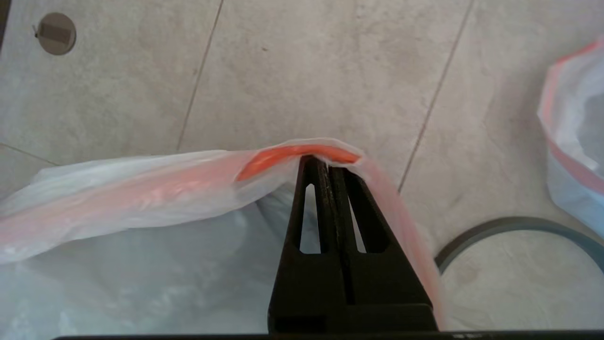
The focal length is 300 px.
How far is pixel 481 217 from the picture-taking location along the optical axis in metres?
0.385

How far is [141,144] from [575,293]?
1.995ft

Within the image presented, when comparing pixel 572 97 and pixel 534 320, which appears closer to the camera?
pixel 572 97

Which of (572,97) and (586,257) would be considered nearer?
(572,97)

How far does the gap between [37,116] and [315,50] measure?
0.426m

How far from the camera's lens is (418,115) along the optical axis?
0.390 metres

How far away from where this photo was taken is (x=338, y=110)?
403 mm

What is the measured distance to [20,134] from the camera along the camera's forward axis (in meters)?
0.456

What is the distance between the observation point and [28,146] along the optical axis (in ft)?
1.500

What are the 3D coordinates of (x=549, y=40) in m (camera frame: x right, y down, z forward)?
(0.304, -0.161, 0.370)

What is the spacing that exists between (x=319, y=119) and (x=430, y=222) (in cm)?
19.9

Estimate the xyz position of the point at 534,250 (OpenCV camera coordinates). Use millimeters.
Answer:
(292, 100, 378)

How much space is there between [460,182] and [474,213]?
1.71 inches

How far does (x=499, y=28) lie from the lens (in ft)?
1.235

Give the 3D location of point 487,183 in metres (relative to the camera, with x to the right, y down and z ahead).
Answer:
(0.234, 0.016, 0.383)

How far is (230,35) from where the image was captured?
0.416 m

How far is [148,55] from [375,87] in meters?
0.321

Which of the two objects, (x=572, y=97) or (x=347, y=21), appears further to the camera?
(x=347, y=21)

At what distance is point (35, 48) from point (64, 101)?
0.087 m

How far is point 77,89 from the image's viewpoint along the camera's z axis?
44.3 cm

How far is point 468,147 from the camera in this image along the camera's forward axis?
1.260 ft
